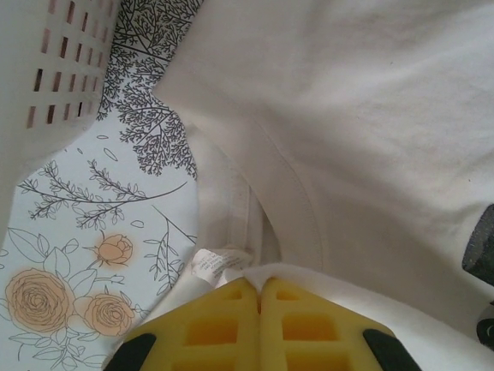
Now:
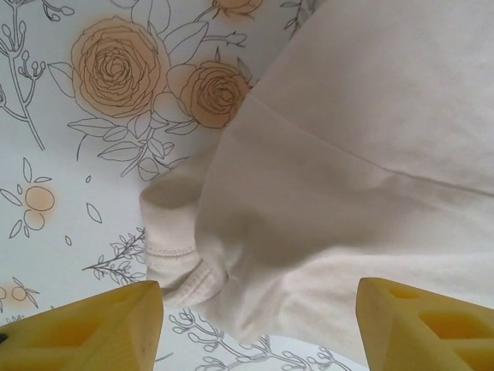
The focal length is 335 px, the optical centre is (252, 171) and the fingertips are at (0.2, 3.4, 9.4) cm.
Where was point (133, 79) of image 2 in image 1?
[50, 307]
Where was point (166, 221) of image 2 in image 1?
out of view
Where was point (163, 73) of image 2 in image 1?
[70, 302]
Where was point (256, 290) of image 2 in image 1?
out of view
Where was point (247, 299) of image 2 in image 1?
out of view
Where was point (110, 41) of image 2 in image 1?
[31, 284]
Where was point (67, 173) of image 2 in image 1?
[12, 369]
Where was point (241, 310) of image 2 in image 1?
out of view
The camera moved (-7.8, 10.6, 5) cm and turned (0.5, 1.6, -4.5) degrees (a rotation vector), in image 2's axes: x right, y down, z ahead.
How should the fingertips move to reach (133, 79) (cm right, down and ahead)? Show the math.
Same point in image 1: (50, 307)
Lens distortion: small
Corrected for the turn = (50, 307) rotated by (-0.5, -1.6, 4.5) degrees = (26, 296)
Shift in y = 296 - 79 = 217 px
Pixels from centre = 296 - 171 = 125 px
Depth = (focal length · move down - pixels from centre · move ahead) / shift = (335 · 10.6 - 125 · 5) / 217 = (3551 - 625) / 217 = 2926 / 217 = 13.5 cm
Right of the camera = (x - centre x) · depth / focal length = (133 - 252) · 13.5 / 335 = -4.8 cm
Down from the camera = (y - centre y) · depth / focal length = (79 - 171) · 13.5 / 335 = -3.7 cm
From the fingertips = (right, down, depth) - fingertips = (-4.8, -3.7, 13.5) - (0.2, 3.4, 9.4) = (-5.0, -7.1, 4.1) cm
Between the fingers? no
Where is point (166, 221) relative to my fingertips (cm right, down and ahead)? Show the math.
Same point in image 1: out of view, so can't triangulate
Depth ≈ 13.7 cm
Right of the camera = (x - centre x) · depth / focal length = (166 - 252) · 13.7 / 335 = -3.5 cm
Down from the camera = (y - centre y) · depth / focal length = (221 - 171) · 13.7 / 335 = 2.0 cm
From the fingertips = (right, down, depth) - fingertips = (-3.5, 2.0, 13.7) - (0.2, 3.4, 9.4) = (-3.7, -1.4, 4.3) cm
Between the fingers? no
